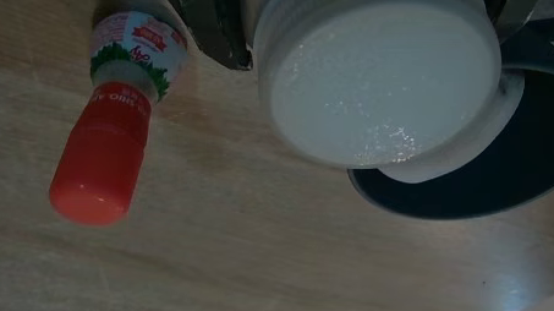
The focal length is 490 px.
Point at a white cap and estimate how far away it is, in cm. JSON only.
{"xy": [376, 41], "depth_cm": 6.5}
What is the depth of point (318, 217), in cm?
35.3
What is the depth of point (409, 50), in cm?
6.6
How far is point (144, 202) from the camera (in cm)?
33.6
